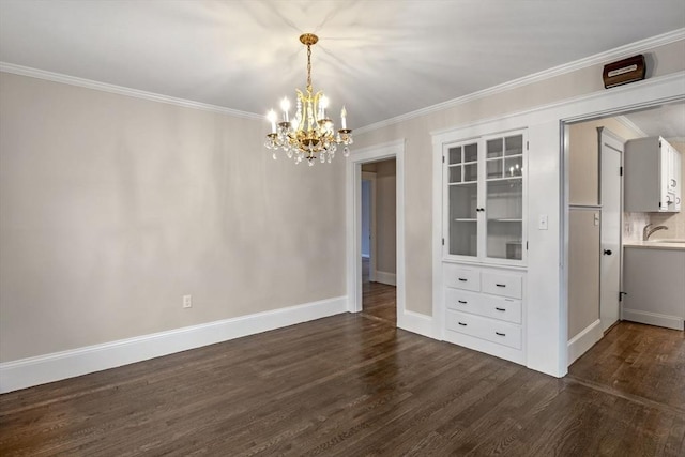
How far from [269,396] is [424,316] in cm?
203

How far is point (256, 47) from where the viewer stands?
2475 millimetres

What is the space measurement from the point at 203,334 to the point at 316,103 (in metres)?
2.68

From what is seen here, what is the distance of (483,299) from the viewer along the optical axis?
3.47 m

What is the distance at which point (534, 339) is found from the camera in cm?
307

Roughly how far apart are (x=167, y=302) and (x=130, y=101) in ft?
6.47

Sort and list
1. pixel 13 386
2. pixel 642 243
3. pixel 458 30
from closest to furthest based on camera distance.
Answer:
pixel 458 30, pixel 13 386, pixel 642 243

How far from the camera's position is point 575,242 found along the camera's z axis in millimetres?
3264

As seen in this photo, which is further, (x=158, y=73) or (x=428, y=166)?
(x=428, y=166)

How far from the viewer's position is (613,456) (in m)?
1.98

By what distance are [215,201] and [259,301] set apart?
1.27 metres

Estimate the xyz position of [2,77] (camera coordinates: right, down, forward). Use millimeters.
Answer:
(-2666, -1184, 2752)

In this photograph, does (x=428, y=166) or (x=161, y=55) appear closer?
(x=161, y=55)

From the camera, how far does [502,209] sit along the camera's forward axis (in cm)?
340

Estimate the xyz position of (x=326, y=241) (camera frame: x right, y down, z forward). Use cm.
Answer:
(-21, 18, 482)

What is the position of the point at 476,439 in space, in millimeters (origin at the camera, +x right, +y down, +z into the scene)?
(818, 1285, 2137)

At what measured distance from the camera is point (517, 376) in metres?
2.96

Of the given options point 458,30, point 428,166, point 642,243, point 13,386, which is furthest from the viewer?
point 642,243

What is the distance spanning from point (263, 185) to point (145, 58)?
1.80m

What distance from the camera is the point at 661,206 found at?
4.24 meters

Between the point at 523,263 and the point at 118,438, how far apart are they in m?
3.33

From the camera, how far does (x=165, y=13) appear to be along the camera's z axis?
2068mm

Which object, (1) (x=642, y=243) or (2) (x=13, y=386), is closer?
(2) (x=13, y=386)
